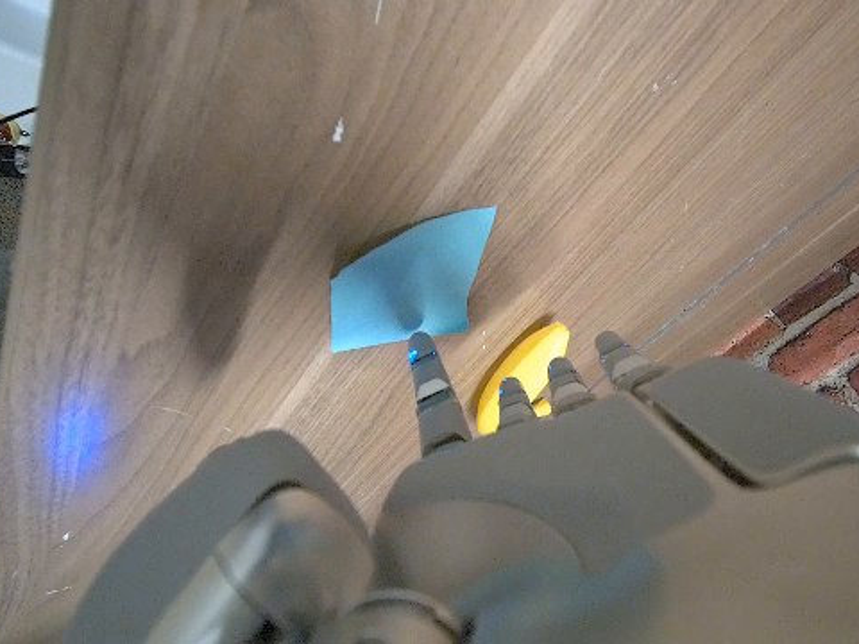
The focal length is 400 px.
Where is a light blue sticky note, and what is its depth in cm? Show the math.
Position in the image: (401, 288)
Edge pixels: (331, 292), (476, 269)
Apparent span = sqrt((476 - 331)^2 + (292 - 269)^2) = 147 px
Physical span ≈ 7.4 cm
Depth = focal length * physical span / apparent span = 400 * 7.4 / 147 = 20.1 cm
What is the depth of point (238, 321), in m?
0.169
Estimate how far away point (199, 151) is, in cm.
11.6
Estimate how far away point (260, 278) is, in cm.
15.8
